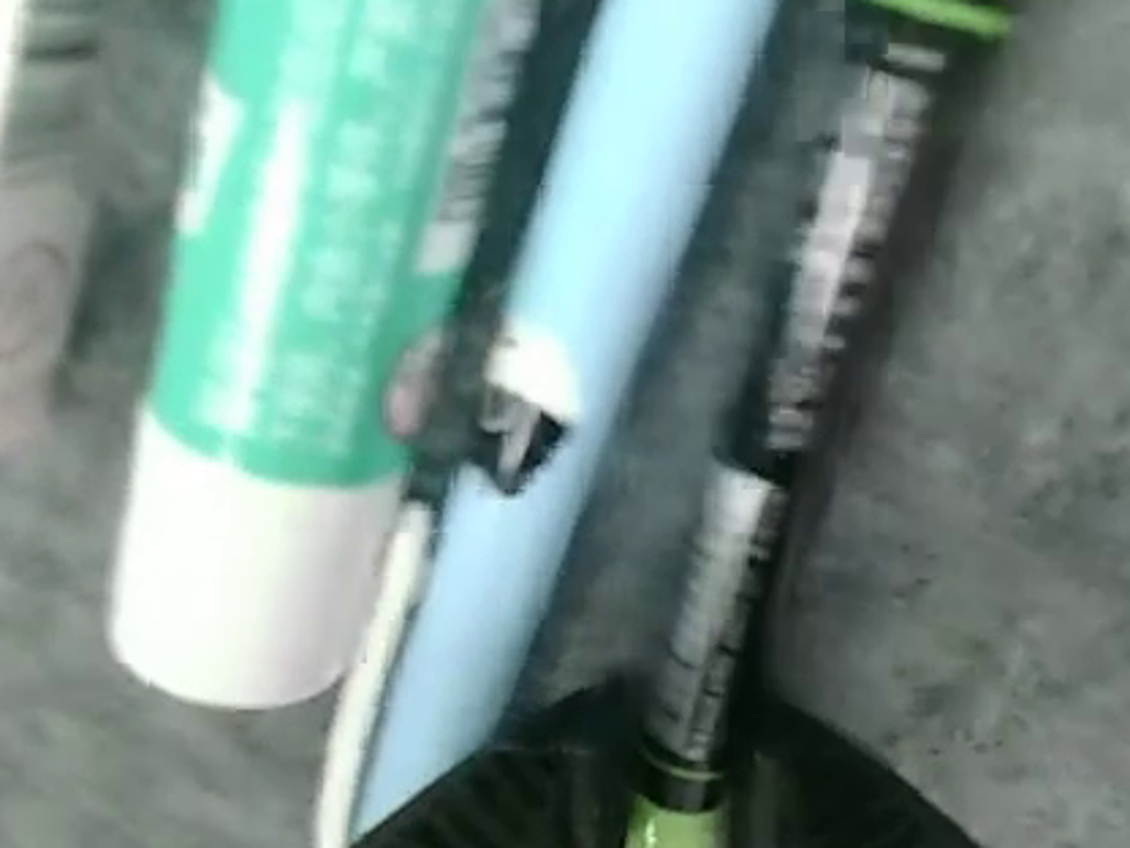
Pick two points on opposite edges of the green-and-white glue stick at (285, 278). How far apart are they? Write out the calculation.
True span ≈ 1.7 cm
Edges: (171, 257), (414, 302)
Apparent span = √((414 − 171)² + (302 − 257)²) = 247 px
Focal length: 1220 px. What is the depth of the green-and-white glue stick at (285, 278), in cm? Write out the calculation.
Depth = focal length × true span ÷ apparent span = 1220 × 1.7 ÷ 247 = 8.4 cm
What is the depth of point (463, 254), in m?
0.089
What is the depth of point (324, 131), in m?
0.079
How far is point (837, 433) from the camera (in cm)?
10.3
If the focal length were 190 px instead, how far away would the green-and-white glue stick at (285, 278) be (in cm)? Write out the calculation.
Depth = focal length × true span ÷ apparent span = 190 × 1.7 ÷ 247 = 1.3 cm
